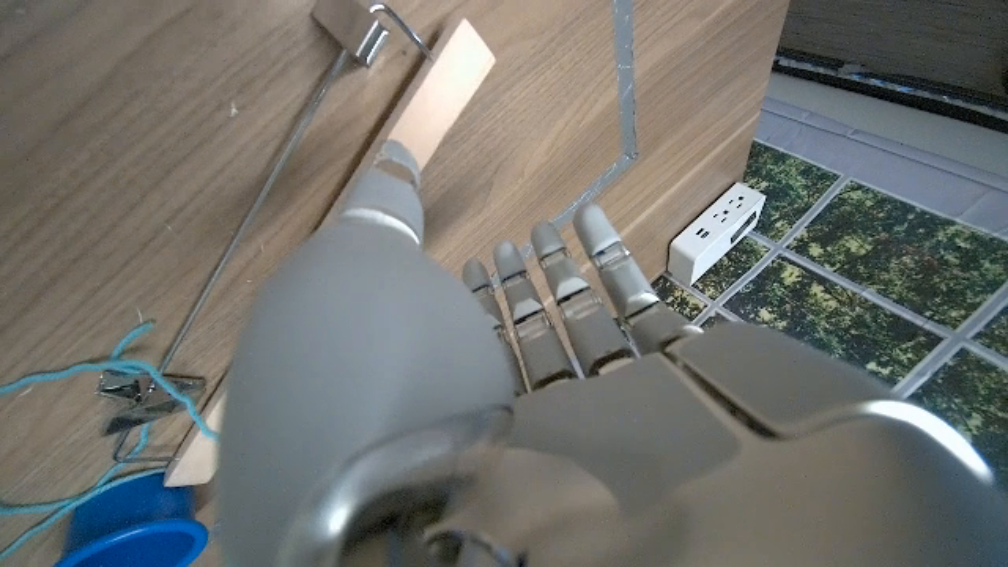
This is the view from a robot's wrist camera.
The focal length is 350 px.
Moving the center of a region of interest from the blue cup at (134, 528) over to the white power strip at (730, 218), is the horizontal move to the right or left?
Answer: right
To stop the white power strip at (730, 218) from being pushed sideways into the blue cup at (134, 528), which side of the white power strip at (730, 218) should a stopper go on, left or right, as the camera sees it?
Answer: left
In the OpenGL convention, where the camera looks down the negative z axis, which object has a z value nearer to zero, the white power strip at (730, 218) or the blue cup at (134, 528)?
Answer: the blue cup
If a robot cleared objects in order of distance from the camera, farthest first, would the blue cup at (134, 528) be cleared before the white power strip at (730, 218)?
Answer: no
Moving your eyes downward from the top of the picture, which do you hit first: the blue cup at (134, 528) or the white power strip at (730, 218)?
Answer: the white power strip
